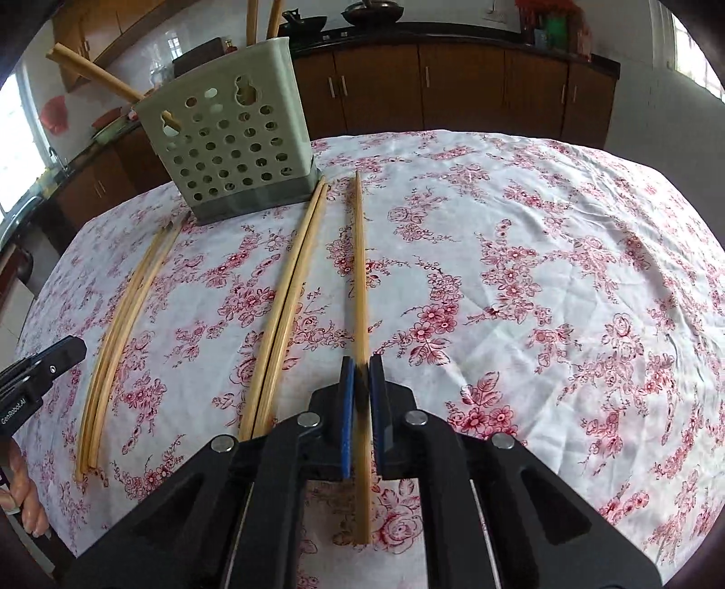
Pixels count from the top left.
The surface at column 398, row 83 is how far from the camera? (in cm) Just the number.
Answer: 101.3
Based on this photo, what's the distance between the surface at column 341, row 408 and the surface at column 335, row 113? (in cm) Just the number.
Answer: 140.5
does the surface at column 335, row 113 exceed 200 centimeters in distance from the camera
Reply YES or NO.
Answer: NO
depth from camera for the surface at column 569, row 258
(in cm) Just the number.
Answer: 15.5
Give me the depth of the surface at column 341, row 408. (in cm) Just the number.
Answer: 8.0
Can you tell if the surface at column 379, row 410 is more than 10 centimeters away from the camera? Reply YES or NO.
Answer: NO
How far away does the surface at column 157, row 279 sit from the point where this was shot? (in cm) Just the number.
Answer: 20.1
Measure the surface at column 398, row 83 to the surface at column 414, row 216, straight line. (in cm) Just the number.
Answer: 122.9
